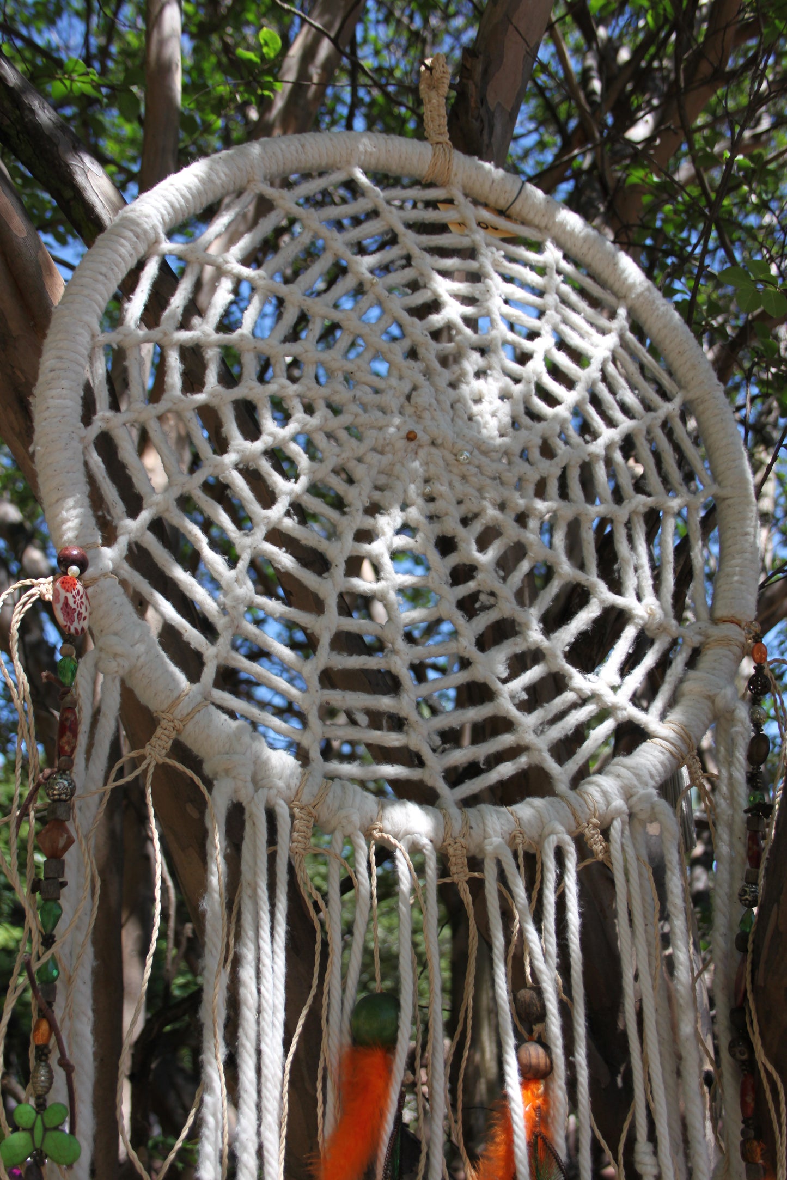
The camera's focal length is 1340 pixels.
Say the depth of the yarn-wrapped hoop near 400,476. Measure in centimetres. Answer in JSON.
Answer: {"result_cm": 55.0}
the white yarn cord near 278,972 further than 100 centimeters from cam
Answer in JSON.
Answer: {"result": false}
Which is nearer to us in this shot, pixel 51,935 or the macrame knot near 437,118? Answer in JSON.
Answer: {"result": "pixel 51,935"}
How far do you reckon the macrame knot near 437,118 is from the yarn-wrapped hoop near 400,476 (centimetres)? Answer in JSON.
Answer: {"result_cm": 16.6}
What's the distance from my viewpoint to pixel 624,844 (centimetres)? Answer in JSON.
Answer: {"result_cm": 50.6}
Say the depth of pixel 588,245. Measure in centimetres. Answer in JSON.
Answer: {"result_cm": 60.4}
